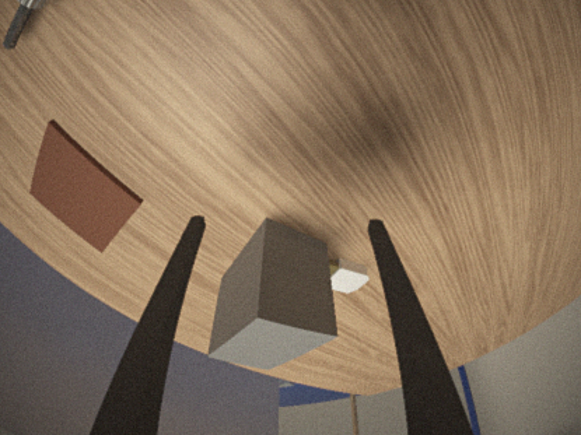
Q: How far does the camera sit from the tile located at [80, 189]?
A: Depth: 14.2 centimeters.
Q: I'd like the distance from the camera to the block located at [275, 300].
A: I'd estimate 12.5 centimeters.
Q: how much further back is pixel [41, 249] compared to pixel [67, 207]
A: 4.7 centimeters more distance.
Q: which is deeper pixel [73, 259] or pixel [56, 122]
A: The more distant is pixel [73, 259].
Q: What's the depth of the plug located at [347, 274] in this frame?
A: Somewhere near 18.8 centimeters.
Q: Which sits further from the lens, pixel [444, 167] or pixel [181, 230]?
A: Pixel [181, 230] is more distant.
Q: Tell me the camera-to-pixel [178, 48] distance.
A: It's about 9.6 centimeters away.
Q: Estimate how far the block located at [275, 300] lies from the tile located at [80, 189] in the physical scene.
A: I get 14.8 centimeters.
